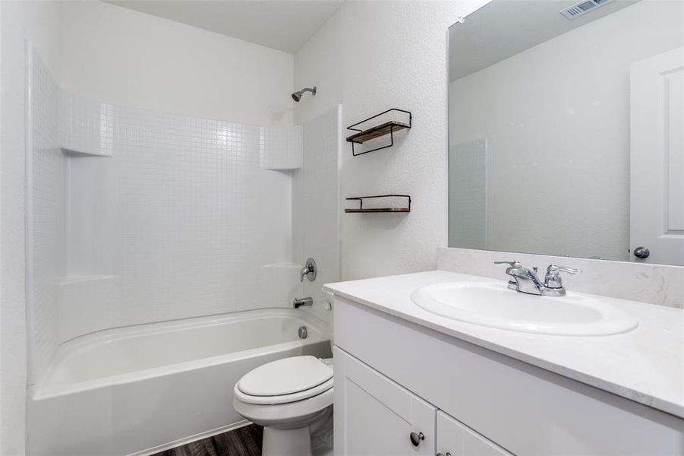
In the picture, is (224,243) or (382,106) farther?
(224,243)

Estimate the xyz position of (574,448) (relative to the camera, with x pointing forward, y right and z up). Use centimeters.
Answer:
(47, 35, -33)

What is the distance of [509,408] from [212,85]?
2564 mm

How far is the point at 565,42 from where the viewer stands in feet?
3.11

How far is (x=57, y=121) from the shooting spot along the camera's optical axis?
172 centimetres

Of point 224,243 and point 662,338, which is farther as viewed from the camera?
point 224,243

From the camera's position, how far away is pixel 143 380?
1449 millimetres

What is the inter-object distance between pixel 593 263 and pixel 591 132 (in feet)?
1.22

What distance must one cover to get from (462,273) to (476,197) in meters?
0.30

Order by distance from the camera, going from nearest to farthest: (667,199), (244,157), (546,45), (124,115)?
(667,199), (546,45), (124,115), (244,157)

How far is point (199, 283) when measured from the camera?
224cm

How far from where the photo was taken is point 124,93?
203 cm

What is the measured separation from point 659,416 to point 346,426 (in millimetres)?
785

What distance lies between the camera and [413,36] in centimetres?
145

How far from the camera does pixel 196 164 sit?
224 cm

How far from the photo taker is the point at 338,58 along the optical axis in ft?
6.65

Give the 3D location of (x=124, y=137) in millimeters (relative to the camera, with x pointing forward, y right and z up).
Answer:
(2012, -1394, 580)

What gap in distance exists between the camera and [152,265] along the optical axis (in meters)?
2.10

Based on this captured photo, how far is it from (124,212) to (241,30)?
151 cm

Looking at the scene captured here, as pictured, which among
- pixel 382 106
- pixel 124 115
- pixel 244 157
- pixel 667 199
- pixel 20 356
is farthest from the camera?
pixel 244 157

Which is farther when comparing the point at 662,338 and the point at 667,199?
the point at 667,199

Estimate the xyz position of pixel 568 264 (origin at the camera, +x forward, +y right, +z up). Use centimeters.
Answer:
(92, 67, -11)

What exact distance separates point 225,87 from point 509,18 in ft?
6.44
